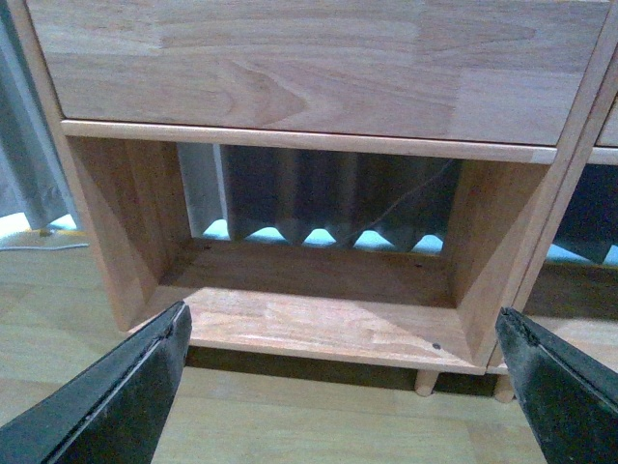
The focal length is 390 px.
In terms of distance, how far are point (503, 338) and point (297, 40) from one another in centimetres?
34.2

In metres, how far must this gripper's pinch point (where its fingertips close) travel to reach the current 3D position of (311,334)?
0.547

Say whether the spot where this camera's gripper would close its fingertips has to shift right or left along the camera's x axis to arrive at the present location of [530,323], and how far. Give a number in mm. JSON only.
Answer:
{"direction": "right", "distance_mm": 44}

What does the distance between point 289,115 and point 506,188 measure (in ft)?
1.025

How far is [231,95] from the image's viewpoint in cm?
39.7

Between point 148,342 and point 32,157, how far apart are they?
1.064 meters

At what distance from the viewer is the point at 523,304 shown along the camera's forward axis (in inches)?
20.01

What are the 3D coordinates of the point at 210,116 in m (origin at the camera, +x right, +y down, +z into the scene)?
(-0.106, -0.130, 0.413)

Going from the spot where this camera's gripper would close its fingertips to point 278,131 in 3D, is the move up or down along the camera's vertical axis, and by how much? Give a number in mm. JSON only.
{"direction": "up", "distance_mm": 134}

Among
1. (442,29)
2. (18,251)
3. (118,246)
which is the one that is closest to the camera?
(442,29)

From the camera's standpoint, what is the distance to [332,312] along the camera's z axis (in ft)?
2.218

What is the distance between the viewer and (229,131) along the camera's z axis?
415mm

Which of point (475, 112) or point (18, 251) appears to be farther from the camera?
point (18, 251)

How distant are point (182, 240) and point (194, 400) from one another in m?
0.330

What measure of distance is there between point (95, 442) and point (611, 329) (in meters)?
0.842

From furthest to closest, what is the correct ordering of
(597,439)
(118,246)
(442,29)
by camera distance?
(118,246) > (442,29) > (597,439)

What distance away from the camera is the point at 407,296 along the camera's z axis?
0.719 m

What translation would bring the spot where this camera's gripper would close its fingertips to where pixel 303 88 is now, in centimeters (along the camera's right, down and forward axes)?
(-1.4, -17.1, 28.4)

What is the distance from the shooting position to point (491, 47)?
34.7 centimetres

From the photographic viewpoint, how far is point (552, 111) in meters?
0.372

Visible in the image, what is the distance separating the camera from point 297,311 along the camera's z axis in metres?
0.677

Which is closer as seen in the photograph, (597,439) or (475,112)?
(597,439)

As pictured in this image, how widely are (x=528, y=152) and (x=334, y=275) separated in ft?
1.481

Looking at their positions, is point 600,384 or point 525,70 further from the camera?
point 525,70

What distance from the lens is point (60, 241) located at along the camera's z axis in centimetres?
106.3

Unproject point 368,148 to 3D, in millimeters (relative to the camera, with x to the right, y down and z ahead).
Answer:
(63, -95, 410)

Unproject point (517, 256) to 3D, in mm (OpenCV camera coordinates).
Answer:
(258, 24, 474)
